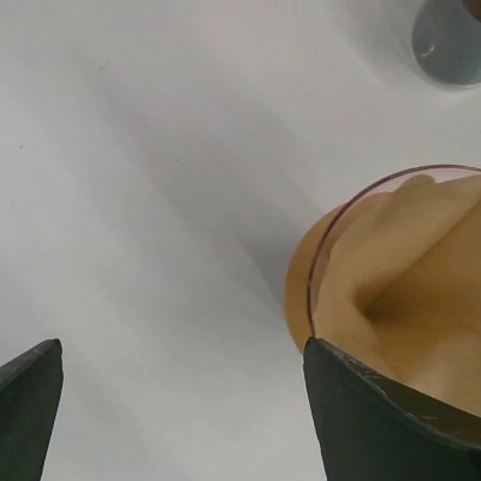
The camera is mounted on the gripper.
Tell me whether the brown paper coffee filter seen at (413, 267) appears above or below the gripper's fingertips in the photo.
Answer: above
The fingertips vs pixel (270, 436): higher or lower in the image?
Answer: higher
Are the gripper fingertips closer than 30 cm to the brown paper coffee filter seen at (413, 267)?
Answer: yes
